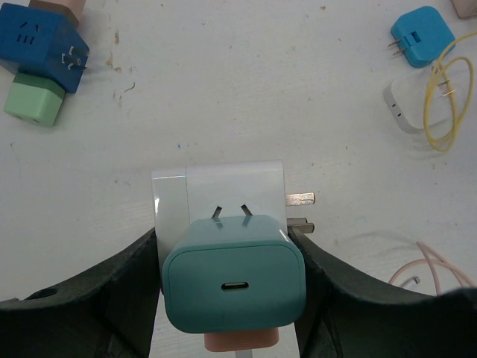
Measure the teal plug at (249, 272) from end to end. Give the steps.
Actual size ≈ 4.2 cm
Edges: (162, 279), (304, 268)
Size in the image = √((304 − 162)² + (279 − 268)²) = 142 px
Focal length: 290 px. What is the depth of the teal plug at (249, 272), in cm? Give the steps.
Depth = focal length × actual size / size in the image = 290 × 4.2 / 142 = 8.6 cm
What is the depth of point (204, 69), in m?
0.339
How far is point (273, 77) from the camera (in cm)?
33.9
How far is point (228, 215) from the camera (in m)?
0.126
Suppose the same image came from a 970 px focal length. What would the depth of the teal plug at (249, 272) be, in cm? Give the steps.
Depth = focal length × actual size / size in the image = 970 × 4.2 / 142 = 28.7 cm
